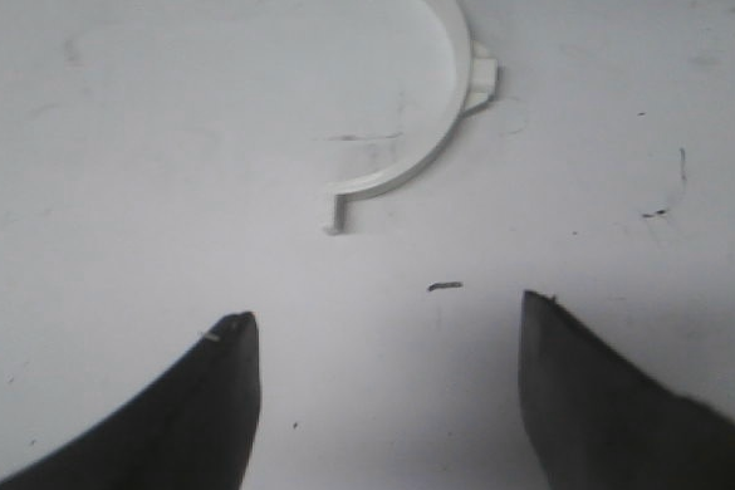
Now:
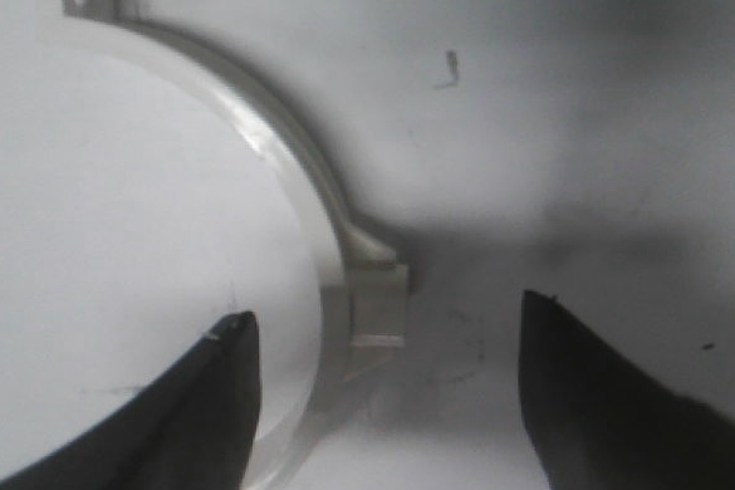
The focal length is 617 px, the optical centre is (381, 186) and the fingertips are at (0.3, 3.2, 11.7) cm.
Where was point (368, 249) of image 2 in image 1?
[481, 51]
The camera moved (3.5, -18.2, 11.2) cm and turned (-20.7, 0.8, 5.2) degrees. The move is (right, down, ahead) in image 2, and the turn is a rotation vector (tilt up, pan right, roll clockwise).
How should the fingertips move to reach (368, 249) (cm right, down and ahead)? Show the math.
Same point in image 1: (481, 51)
Lens distortion: small
With the camera's turn undone = (481, 51) rotated by (20.7, -0.8, -5.2) degrees = (462, -225)
Parallax in y = -225 − 249 = -474 px
Pixels from centre = -225 − 186 = -411 px
Depth = (focal length × move down − pixels from centre × move ahead) ÷ parallax = (617 × (-18.2) − (-411) × 11.2) ÷ (-474) = (-11229.4 − (-4603.2)) ÷ (-474) = -6626.2 ÷ (-474) = 14.0 cm
Right of the camera = (x − centre x) × depth ÷ focal length = (368 − 381) × 14.0 ÷ 617 = -0.3 cm
Down from the camera = (y − centre y) × depth ÷ focal length = (249 − 186) × 14.0 ÷ 617 = 1.4 cm
From the fingertips = (right, down, depth) − fingertips = (-0.3, 1.4, 14.0) − (0.3, 3.2, 11.7) = (-0.6, -1.8, 2.3) cm
Between the fingers? no
